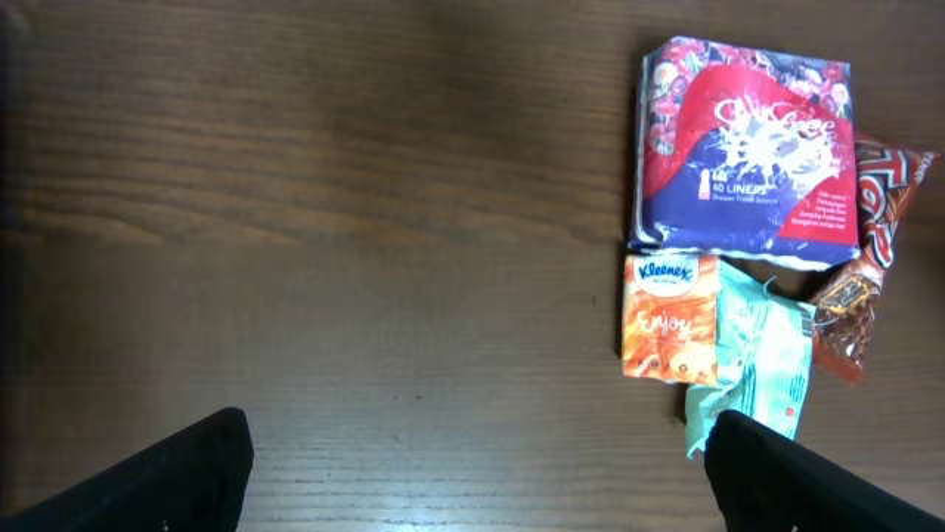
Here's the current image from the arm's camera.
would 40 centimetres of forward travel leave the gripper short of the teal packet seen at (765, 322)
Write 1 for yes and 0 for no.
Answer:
0
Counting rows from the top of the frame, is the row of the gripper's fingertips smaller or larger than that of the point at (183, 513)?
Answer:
The row number is smaller for the gripper's fingertips.
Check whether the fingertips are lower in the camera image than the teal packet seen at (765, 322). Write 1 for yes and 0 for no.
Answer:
1.
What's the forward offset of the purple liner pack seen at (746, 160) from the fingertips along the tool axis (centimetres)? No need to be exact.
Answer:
Around 19 centimetres forward.
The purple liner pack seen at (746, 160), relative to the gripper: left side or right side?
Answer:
Right, I think.
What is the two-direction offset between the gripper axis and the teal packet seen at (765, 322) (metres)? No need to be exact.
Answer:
The gripper should go 0.17 metres to the right and 0.08 metres down.
